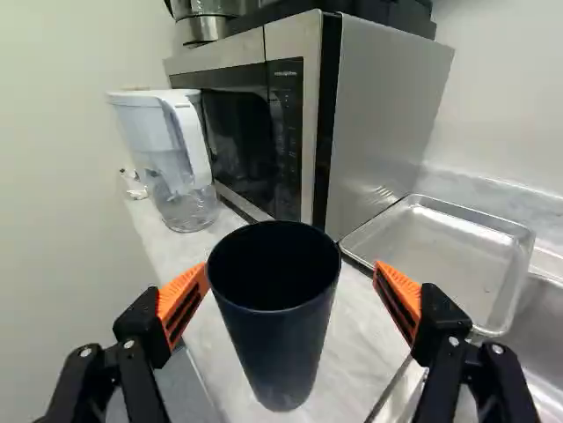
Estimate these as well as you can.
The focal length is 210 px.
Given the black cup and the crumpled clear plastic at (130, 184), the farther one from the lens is the crumpled clear plastic.
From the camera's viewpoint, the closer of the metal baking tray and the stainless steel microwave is the stainless steel microwave.
